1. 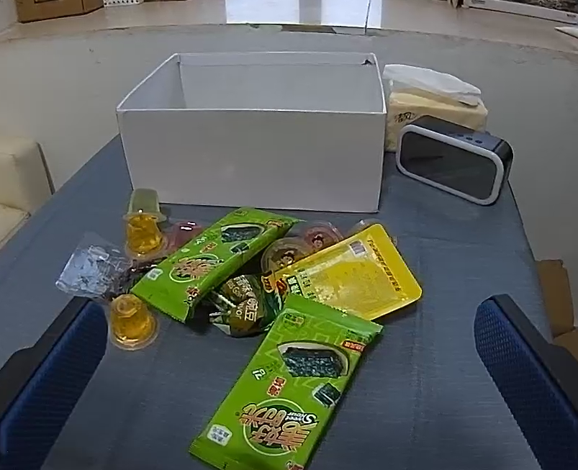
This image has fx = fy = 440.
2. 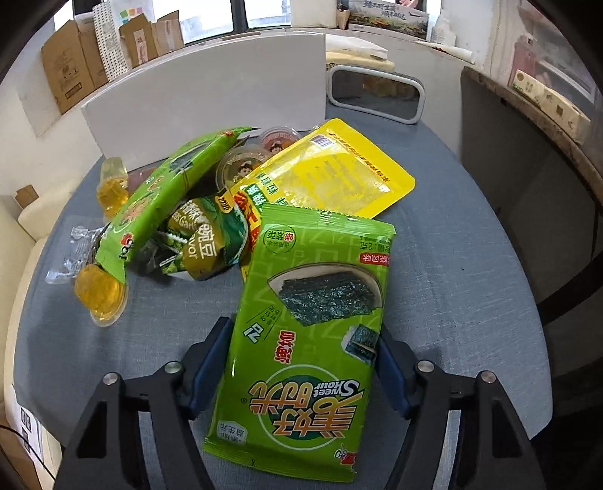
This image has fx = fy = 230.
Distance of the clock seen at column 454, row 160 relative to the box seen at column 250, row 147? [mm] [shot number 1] 230 mm
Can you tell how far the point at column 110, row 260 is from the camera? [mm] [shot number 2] 110 mm
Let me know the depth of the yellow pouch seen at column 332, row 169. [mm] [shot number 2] 143 mm
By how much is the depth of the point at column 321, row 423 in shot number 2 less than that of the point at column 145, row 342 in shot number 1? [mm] 267 mm
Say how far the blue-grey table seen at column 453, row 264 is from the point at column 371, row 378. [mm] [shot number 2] 107 mm
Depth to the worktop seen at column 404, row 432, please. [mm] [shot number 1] 284 mm
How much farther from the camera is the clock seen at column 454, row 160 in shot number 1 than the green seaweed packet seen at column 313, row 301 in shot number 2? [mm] 370 mm
